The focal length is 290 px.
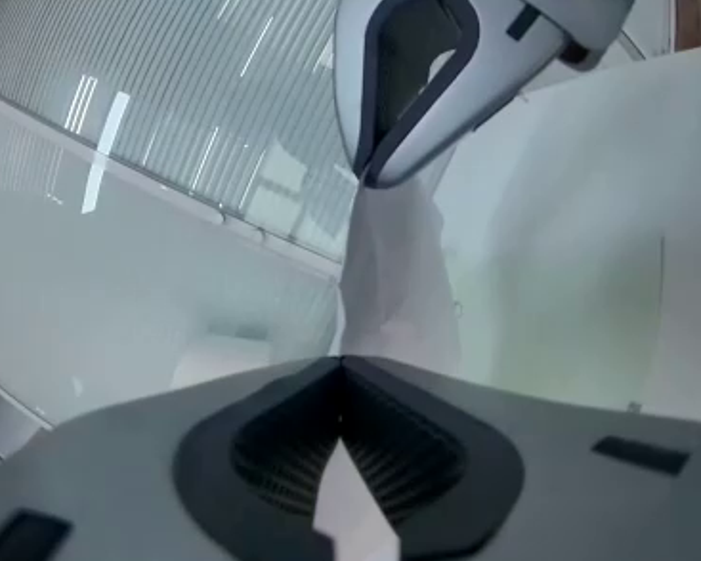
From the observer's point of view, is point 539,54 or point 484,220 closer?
point 539,54

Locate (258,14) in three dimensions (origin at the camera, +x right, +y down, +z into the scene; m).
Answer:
(-0.188, -0.531, 0.411)

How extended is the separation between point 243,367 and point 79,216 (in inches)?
20.81

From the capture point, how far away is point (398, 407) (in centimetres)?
7.6

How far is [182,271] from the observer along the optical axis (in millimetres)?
599

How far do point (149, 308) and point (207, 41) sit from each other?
62.1cm

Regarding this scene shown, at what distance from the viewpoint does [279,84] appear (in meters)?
0.481

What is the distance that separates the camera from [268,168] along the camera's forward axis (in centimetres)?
54.4

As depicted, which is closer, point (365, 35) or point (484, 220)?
point (365, 35)

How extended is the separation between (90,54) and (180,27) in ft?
0.762

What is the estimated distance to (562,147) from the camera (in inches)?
11.64

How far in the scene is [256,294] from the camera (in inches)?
25.44

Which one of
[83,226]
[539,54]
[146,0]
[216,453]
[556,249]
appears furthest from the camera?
[83,226]

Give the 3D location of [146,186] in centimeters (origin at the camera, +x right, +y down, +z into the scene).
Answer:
(-44.1, -18.7, 51.4)

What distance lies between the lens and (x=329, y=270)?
2.126ft

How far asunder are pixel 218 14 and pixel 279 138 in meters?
0.307

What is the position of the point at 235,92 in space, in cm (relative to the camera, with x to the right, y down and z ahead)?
(-23.3, -37.1, 47.3)

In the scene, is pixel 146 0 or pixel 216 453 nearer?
pixel 216 453

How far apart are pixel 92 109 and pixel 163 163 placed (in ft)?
0.739

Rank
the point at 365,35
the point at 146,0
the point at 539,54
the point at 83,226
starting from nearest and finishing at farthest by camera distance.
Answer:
the point at 539,54 < the point at 365,35 < the point at 146,0 < the point at 83,226

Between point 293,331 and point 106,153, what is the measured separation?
0.596 m

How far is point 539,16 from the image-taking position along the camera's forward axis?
0.066 meters

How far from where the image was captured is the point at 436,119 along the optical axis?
98mm
